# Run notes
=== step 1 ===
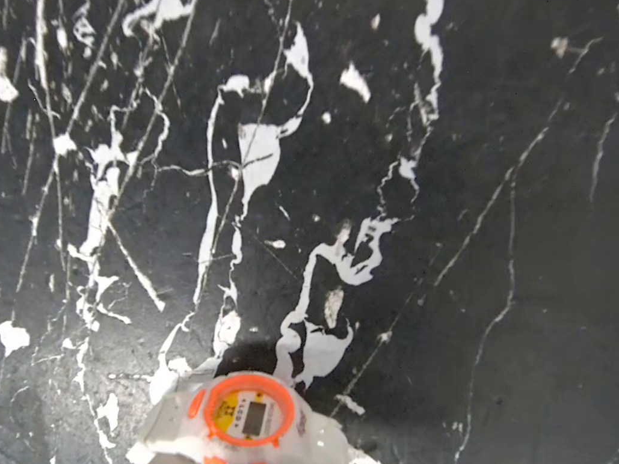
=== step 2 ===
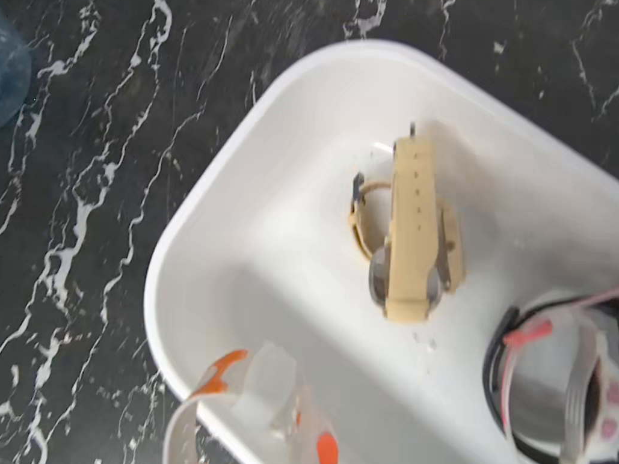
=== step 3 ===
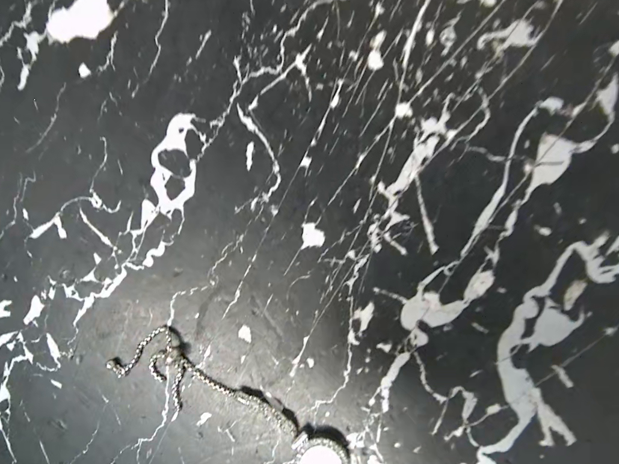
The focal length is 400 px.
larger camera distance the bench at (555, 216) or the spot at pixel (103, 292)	the spot at pixel (103, 292)
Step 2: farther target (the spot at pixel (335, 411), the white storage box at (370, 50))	the spot at pixel (335, 411)
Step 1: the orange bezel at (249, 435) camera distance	10.4 cm
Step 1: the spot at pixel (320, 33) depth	12.6 cm
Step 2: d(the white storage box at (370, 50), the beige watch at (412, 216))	6.9 cm
